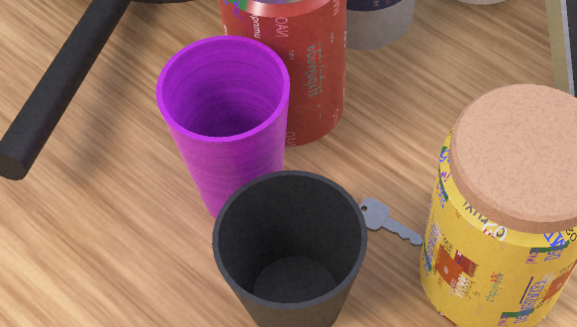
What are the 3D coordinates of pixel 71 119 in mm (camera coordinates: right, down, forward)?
(-146, -30, 568)

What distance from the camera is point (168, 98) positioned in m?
0.451

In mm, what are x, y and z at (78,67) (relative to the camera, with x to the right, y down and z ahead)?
(-130, -59, 520)

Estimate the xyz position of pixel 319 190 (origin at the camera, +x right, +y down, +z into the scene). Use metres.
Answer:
(0.017, 0.015, 0.449)

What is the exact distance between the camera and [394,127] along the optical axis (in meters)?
0.553

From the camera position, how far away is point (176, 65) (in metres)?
0.452

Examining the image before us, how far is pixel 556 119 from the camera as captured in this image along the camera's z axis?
1.260 feet

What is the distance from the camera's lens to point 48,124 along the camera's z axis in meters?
0.490

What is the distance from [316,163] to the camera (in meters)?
0.540

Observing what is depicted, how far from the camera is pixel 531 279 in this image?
0.401 m

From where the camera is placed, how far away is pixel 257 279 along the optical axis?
0.494m

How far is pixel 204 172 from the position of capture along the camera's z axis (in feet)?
1.500
